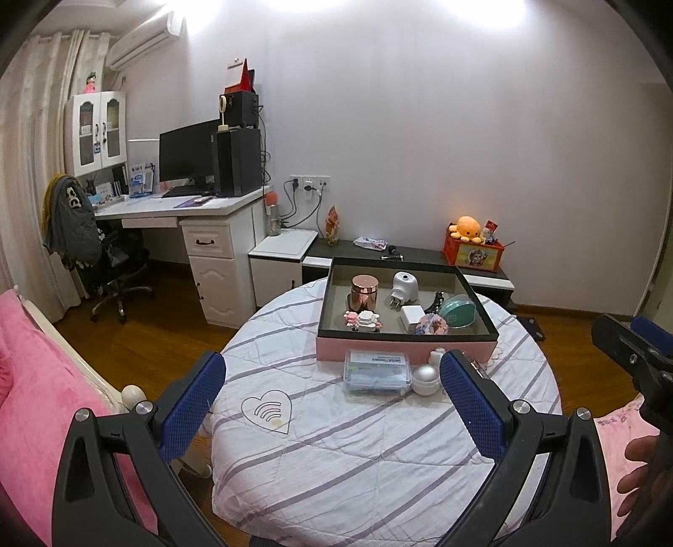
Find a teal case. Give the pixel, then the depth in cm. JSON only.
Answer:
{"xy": [457, 311], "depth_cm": 41.6}

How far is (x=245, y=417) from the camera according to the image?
27.8cm

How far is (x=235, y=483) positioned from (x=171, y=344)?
53.76 inches

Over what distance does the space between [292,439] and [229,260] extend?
1.103m

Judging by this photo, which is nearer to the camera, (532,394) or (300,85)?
(532,394)

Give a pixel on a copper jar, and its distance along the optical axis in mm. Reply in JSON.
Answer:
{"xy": [364, 292], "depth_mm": 431}

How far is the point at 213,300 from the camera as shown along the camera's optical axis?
1.373 metres

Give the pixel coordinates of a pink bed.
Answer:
(38, 421)

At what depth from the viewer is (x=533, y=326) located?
4.699ft

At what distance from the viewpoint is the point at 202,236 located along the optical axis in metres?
1.171

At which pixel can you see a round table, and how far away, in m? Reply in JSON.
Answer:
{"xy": [378, 454], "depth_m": 0.241}

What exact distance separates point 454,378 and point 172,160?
1.898 meters

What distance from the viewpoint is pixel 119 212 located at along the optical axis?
1.250m

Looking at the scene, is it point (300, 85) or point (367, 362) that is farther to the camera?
point (300, 85)

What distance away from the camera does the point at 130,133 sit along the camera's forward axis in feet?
4.873

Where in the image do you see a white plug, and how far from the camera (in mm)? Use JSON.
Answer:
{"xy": [405, 288], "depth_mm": 480}

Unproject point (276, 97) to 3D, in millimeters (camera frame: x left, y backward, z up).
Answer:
(326, -1263, 1078)

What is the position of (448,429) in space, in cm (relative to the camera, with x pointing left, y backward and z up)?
(-14.9, -26.1, -19.3)

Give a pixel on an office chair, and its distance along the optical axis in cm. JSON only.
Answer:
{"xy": [113, 269], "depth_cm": 130.4}

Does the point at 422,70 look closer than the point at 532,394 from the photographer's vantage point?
No

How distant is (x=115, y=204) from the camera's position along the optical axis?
147.7cm

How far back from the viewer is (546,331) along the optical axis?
1.398 metres

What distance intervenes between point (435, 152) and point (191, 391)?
1561 millimetres
